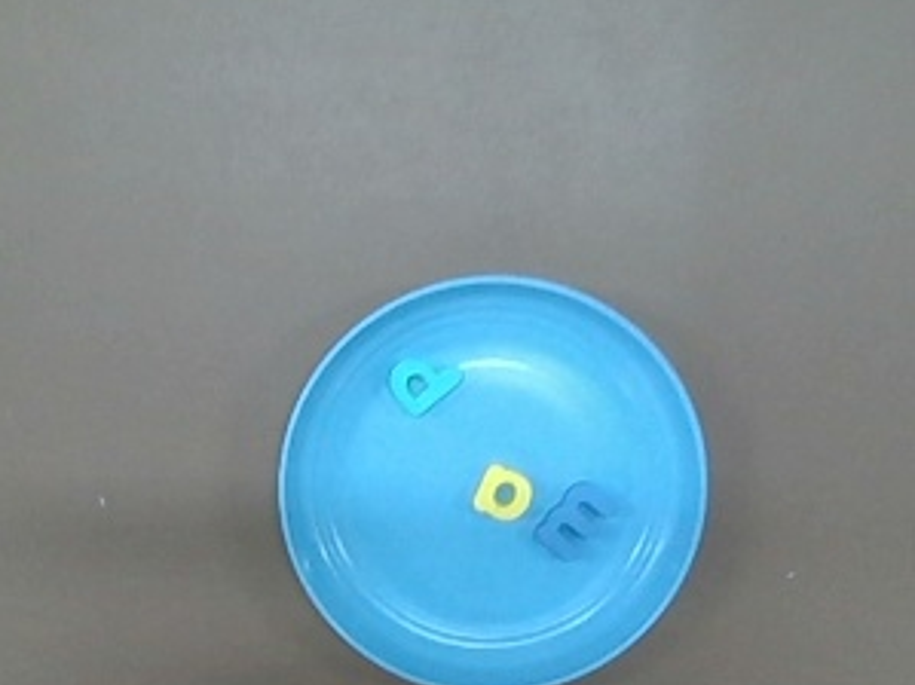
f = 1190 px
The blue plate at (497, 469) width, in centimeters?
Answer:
approx. 19.5 centimeters
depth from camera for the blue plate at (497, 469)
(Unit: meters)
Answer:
approx. 0.562 meters
